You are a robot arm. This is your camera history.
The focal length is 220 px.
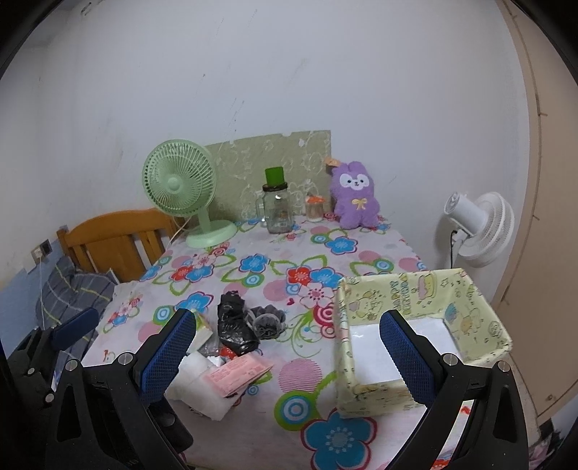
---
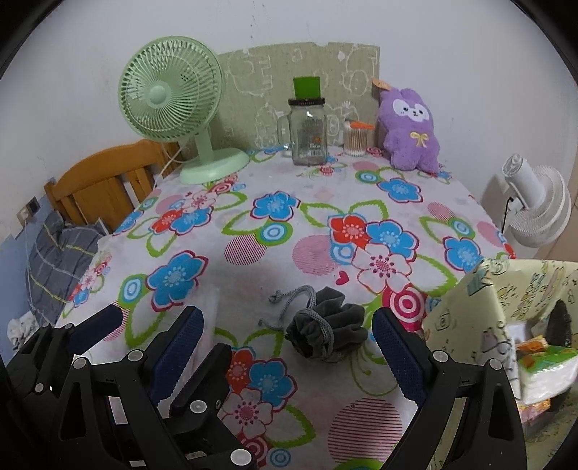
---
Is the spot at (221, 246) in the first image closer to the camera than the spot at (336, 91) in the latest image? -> no
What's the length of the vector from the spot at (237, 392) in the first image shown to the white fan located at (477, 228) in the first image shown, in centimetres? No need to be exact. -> 81
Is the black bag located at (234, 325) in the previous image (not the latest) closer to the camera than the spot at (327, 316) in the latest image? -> no
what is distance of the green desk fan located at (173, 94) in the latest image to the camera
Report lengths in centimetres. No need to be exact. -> 27
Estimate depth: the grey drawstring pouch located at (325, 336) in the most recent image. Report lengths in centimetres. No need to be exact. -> 15
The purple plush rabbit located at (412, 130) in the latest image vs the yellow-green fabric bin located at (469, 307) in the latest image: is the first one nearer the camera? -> no
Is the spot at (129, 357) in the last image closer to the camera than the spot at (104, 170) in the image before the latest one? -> yes
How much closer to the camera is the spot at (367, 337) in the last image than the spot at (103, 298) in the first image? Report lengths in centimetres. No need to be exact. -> 54
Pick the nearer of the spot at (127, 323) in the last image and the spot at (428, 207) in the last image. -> spot at (127, 323) in the last image
